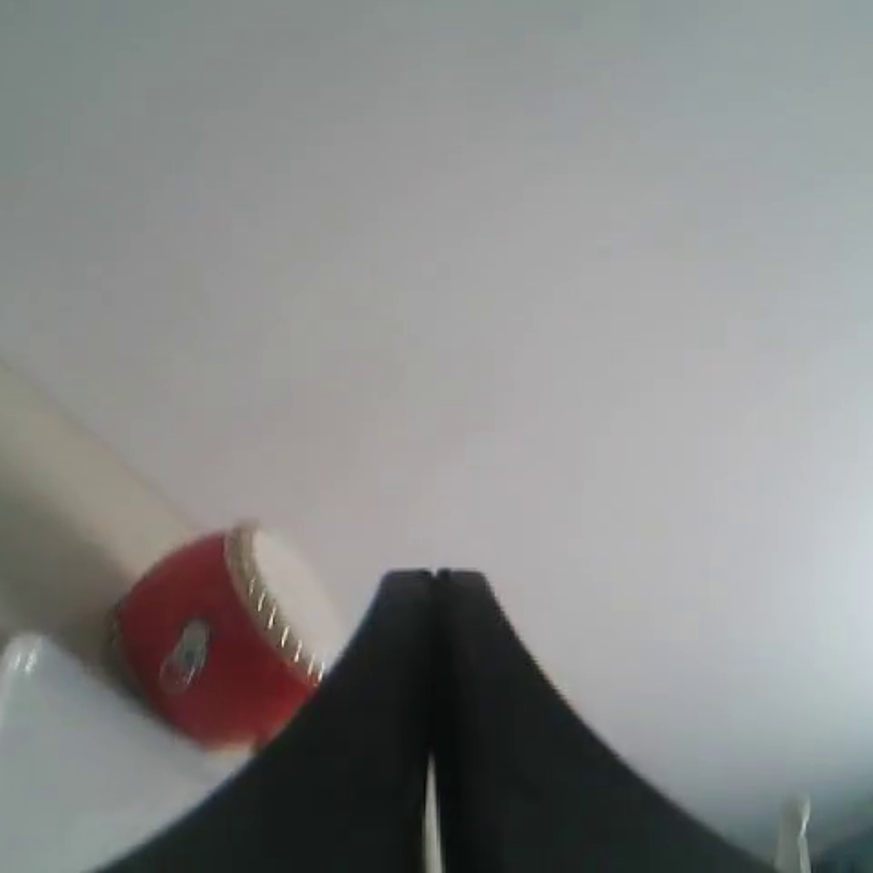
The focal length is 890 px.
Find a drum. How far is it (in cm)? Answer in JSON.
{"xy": [228, 635], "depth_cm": 52.1}
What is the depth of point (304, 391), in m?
0.720
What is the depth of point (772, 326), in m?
0.795
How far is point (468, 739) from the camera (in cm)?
7.8
